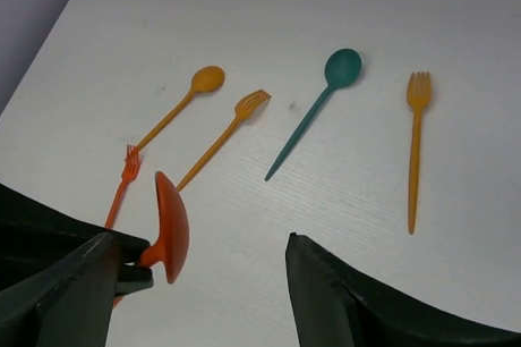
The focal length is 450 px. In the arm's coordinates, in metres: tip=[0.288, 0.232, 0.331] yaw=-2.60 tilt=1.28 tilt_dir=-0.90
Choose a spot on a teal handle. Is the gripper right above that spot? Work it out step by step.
Teal handle: at (325, 94)
Going straight down, the gripper lands at: (342, 324)
Error right in the image ≈ 0.011 m (as if seen from straight overhead; perspective puts the point's pixel left of the landing spot)
Error up in the image ≈ 0.249 m
Image right, in the arm's axes = (cos(yaw), sin(yaw)) = (cos(-2.60), sin(-2.60)) = (-0.857, -0.516)
Image up, in the arm's axes = (-sin(yaw), cos(yaw)) = (0.516, -0.857)
Move = error right × image right + error up × image up = 0.011 × (-0.857, -0.516) + 0.249 × (0.516, -0.857) = (0.119, -0.219) m
Goal = tip + move = (0.288, 0.232) + (0.119, -0.219) = (0.407, 0.013) m
Length of the move = √(0.119² + (-0.219)²) = 0.249 m
Lined up (within 0.02 m)? 0.249 ≥ 0.02, so no
